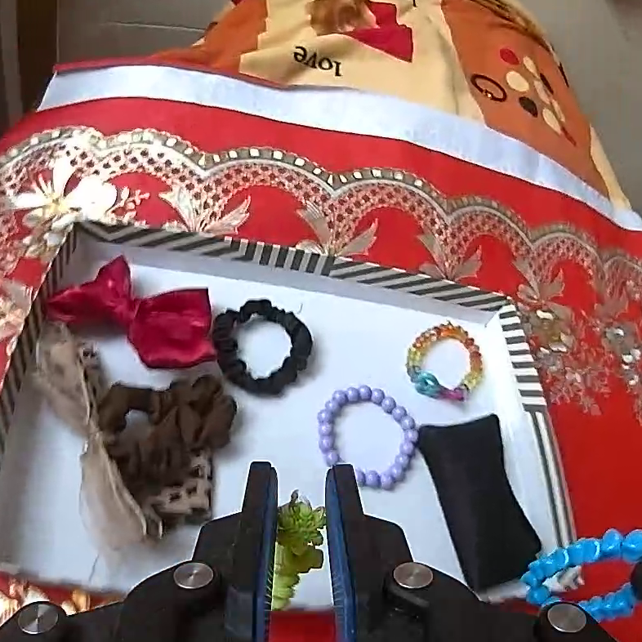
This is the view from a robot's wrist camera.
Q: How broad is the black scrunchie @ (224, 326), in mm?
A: 64 millimetres.
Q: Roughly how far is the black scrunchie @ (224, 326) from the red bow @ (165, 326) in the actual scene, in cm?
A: 4.0 centimetres.
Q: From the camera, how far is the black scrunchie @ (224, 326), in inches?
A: 12.4 inches.
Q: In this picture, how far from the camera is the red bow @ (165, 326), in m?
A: 0.289 metres.
